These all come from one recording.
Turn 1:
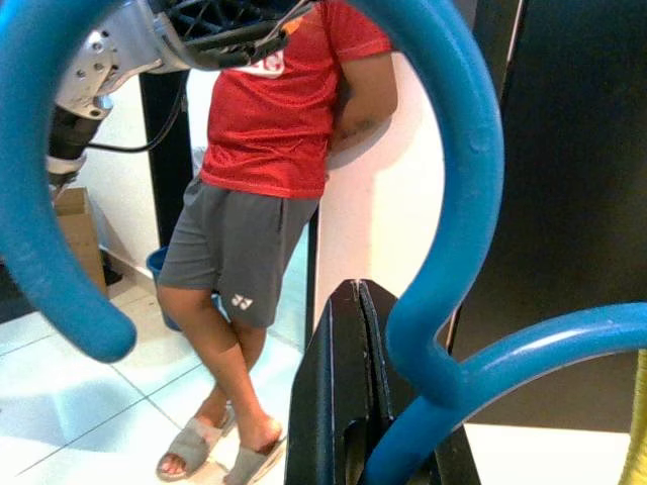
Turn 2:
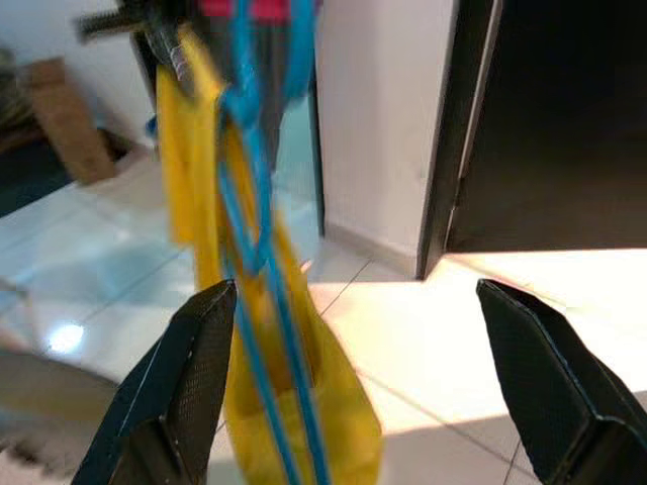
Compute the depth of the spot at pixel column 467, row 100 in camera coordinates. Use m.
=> 0.859
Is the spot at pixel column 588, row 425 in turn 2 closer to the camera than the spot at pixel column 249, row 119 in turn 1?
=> Yep.
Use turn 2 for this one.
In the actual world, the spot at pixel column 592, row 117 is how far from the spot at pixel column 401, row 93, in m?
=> 0.414
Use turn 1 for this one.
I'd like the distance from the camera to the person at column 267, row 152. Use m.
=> 0.812
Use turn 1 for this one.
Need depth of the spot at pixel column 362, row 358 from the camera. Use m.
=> 0.073
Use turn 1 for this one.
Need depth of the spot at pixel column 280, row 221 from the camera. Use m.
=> 0.840
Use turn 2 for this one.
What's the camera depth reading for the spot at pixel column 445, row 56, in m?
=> 0.799
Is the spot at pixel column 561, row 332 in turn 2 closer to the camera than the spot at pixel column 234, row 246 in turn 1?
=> Yep.
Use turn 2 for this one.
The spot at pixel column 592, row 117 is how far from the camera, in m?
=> 0.878
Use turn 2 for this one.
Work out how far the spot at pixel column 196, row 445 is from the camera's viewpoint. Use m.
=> 0.079
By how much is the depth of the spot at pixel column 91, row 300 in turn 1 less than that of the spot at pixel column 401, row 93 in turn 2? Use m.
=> 0.832
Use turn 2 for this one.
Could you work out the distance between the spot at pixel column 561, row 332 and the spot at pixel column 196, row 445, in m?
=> 0.077
